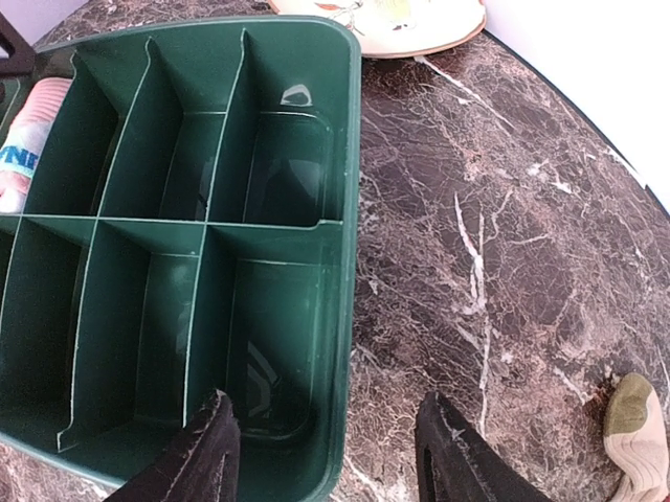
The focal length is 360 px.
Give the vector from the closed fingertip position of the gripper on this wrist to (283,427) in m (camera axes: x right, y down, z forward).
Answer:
(-0.025, 0.050, 0.096)

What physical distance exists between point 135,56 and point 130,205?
0.099 metres

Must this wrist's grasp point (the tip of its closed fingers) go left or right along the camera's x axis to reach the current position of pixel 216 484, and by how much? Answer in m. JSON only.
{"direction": "left", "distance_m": 0.023}

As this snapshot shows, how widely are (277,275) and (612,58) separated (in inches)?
13.09

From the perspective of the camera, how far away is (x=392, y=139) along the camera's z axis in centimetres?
24.2

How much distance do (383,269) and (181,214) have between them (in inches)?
5.25

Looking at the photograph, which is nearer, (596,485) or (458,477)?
(458,477)

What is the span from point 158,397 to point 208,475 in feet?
0.507

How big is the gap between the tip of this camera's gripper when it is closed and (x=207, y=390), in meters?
0.088

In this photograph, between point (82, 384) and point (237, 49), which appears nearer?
point (82, 384)

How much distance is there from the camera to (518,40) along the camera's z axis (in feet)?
0.906

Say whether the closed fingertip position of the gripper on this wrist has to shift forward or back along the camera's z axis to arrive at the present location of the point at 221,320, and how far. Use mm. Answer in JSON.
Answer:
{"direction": "forward", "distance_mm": 89}

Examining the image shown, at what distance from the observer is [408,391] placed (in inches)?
7.83

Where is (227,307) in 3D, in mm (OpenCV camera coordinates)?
(-55, 32, 195)

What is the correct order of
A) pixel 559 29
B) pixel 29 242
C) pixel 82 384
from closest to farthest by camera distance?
pixel 82 384 → pixel 29 242 → pixel 559 29

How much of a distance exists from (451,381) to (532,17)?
0.323 meters

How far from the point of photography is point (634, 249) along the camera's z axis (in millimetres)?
227

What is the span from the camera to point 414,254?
22.1 centimetres

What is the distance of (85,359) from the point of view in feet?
0.457

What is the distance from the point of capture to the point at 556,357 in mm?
204

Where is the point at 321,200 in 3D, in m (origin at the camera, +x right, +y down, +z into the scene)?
(-0.002, -0.032, 0.225)

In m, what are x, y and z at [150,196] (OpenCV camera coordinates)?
(-0.109, -0.034, 0.204)

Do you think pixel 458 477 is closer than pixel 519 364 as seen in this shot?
Yes

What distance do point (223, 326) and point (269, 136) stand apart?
0.428 feet

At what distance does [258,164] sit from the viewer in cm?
23.1

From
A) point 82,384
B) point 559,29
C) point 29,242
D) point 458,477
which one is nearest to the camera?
point 458,477

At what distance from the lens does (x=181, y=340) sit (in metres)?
0.201
